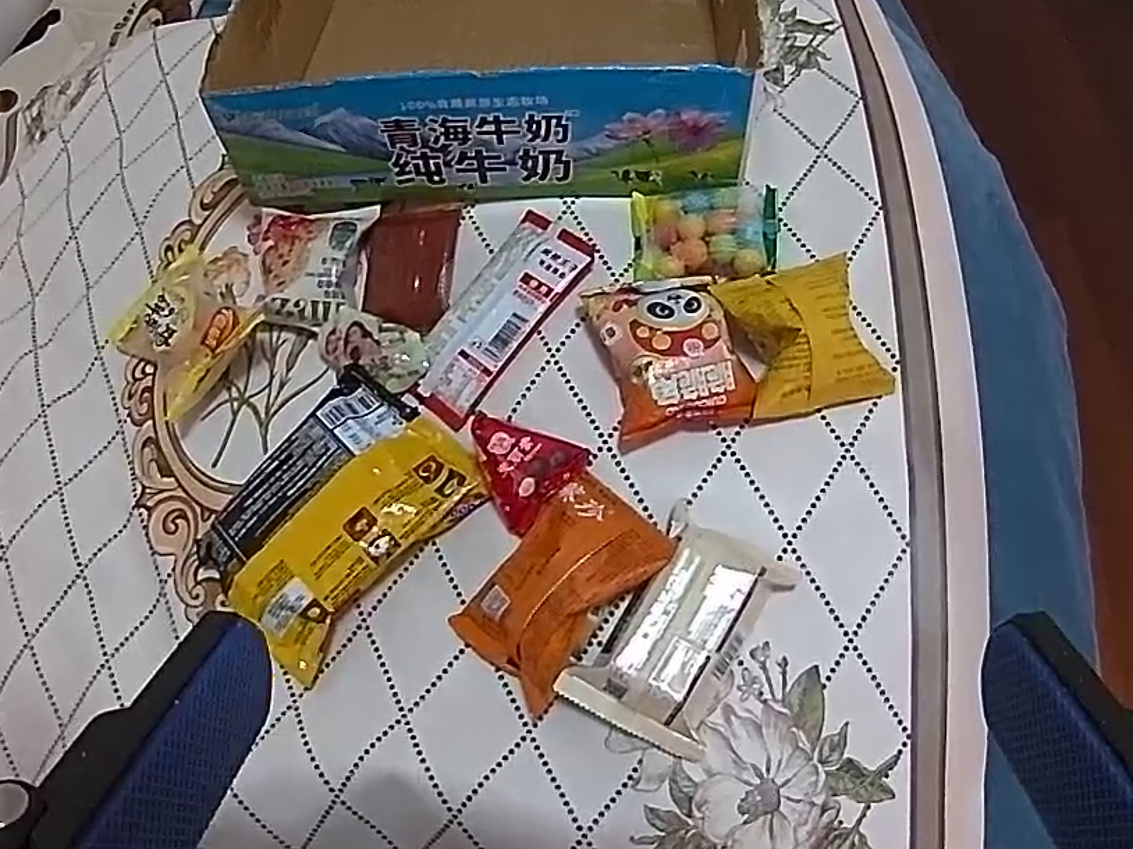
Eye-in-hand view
If the white wafer pack should be pushed toward the long yellow packet seen at (x=355, y=528), do the fingers go on its left or right side in the camera image? -> right
If paint floods the photo upward from the bottom, does the panda packet seen at (x=682, y=354) stay clear of it longer than the orange packet seen at (x=564, y=590)? -> yes
If this photo were mirrored horizontally, would the white wafer pack appear to the left or right of the long yellow packet seen at (x=355, y=528)? -> left
